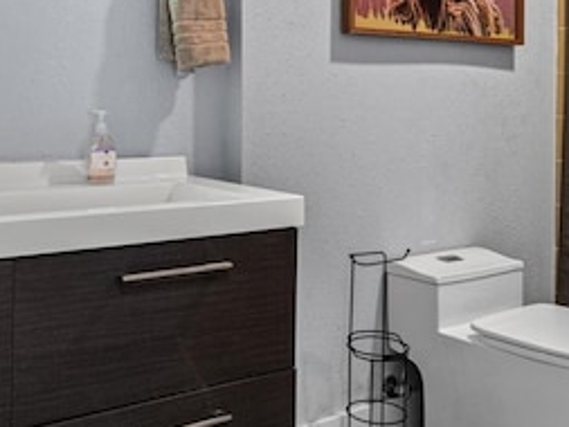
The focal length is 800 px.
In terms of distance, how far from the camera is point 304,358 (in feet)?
7.59

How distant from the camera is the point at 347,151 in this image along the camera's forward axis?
234cm

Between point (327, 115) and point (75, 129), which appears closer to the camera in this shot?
point (75, 129)

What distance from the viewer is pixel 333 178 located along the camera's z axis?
2.32m

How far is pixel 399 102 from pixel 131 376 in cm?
131

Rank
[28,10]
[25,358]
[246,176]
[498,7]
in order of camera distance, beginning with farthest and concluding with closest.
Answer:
1. [498,7]
2. [246,176]
3. [28,10]
4. [25,358]

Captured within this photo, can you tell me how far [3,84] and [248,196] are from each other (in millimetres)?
619

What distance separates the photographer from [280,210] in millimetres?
1710

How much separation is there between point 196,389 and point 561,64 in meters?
2.02

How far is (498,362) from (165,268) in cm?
111

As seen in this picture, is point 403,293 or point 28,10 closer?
point 28,10

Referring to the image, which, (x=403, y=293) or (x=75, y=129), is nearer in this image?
(x=75, y=129)

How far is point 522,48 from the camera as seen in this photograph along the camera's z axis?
285 cm

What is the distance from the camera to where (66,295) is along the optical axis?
1.40 meters

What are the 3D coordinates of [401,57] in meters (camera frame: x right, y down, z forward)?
(0.35, -0.48, 2.46)

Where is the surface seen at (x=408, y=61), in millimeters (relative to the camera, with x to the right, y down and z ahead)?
(375, -469, 2484)

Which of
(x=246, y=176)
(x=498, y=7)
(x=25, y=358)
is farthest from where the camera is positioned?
(x=498, y=7)

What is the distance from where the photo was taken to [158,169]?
79.3 inches

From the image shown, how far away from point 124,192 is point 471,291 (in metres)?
1.09

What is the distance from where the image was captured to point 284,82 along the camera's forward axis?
2167 millimetres

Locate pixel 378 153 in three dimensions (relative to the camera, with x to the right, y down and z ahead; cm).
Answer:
(27, -18, 243)

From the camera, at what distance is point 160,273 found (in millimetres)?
1530

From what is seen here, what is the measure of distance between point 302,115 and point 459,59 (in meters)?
0.71
